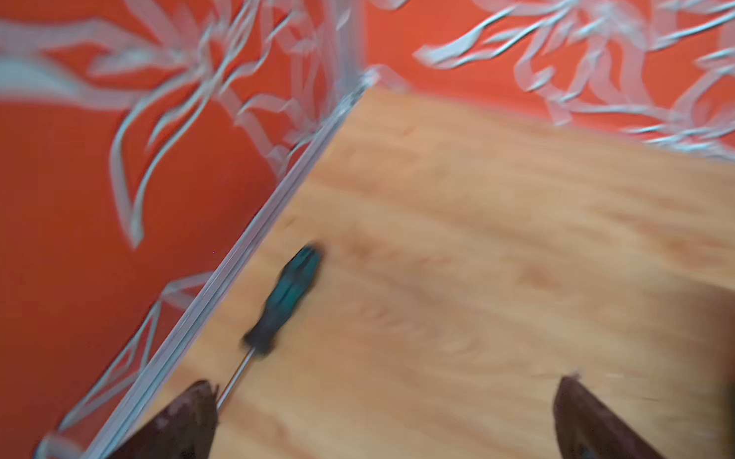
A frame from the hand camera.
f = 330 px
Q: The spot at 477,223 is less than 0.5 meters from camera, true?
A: Yes
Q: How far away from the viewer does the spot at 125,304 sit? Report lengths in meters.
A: It's 0.320 meters away.
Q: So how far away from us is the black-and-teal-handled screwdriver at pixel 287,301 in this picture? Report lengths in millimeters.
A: Depth: 320 millimeters.
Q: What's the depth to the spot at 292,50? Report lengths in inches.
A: Looks like 16.9 inches.
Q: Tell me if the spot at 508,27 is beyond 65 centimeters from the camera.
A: No
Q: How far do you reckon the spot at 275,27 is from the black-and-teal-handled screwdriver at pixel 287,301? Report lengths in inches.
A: Looks like 11.8 inches.
